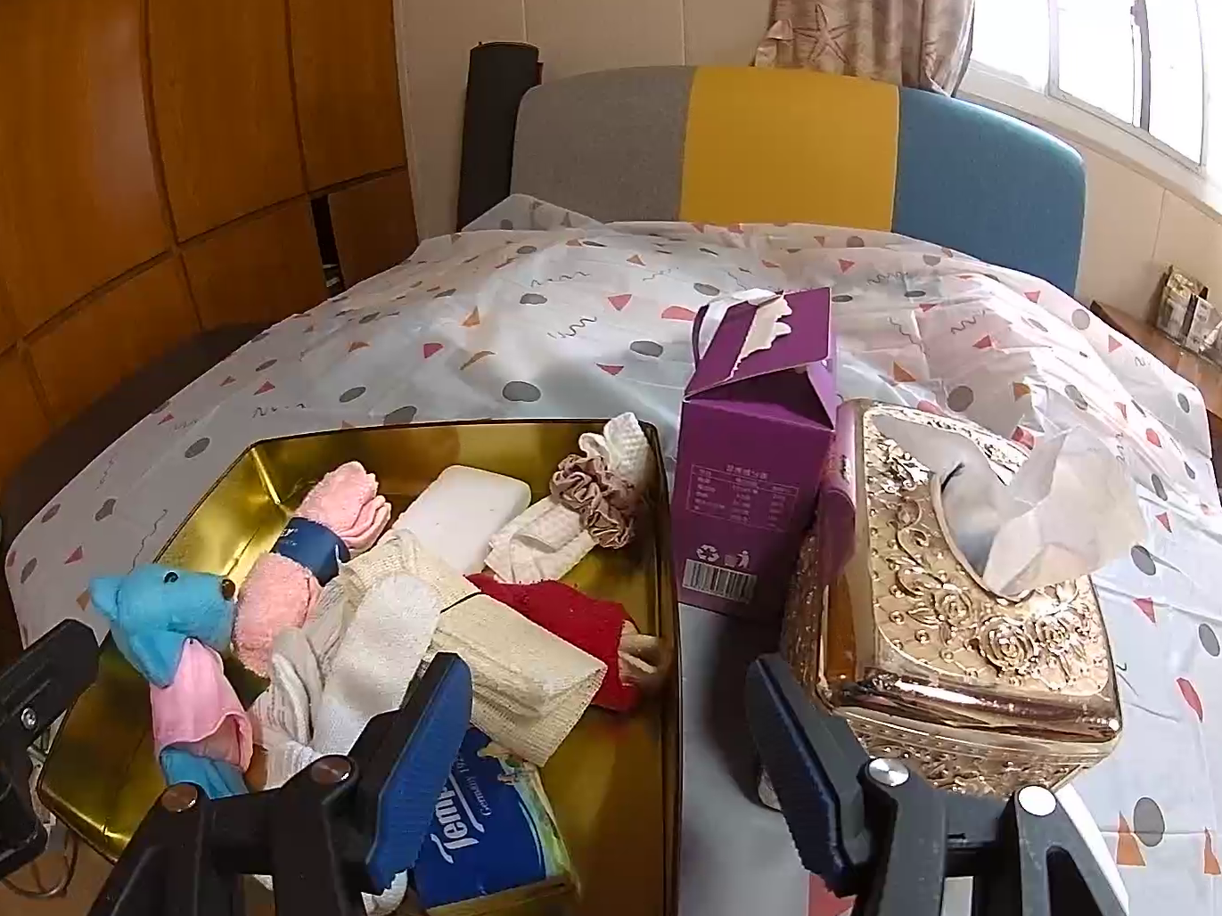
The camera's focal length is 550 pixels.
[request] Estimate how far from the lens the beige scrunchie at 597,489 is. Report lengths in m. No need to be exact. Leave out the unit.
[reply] 0.28
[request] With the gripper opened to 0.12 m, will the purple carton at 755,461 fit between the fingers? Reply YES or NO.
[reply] YES
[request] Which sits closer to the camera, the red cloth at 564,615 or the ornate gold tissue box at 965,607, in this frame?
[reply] ornate gold tissue box
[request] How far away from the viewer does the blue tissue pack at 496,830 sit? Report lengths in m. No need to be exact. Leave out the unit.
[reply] 0.16
